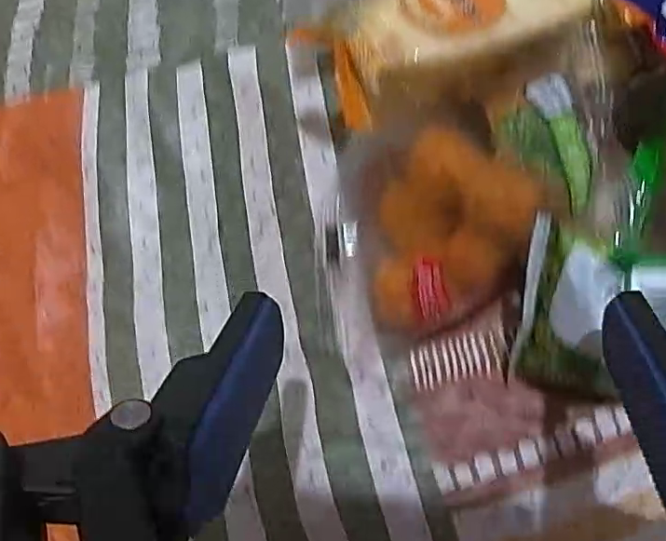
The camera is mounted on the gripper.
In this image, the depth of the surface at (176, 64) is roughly 222 millimeters.
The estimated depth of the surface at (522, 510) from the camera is 152 millimeters.
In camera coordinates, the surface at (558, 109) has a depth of 139 millimeters.
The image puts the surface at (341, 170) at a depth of 192 millimeters.
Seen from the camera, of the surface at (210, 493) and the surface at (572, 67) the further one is the surface at (572, 67).
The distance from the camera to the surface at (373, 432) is 168 millimeters.
